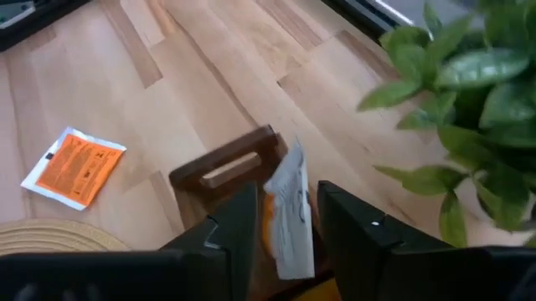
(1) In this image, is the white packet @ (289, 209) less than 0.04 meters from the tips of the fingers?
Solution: Yes
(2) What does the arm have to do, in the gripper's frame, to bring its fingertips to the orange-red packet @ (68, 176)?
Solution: 0.196 meters to the left, 0.058 meters down and 0.130 meters forward
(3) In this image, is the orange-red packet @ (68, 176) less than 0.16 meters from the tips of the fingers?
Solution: No
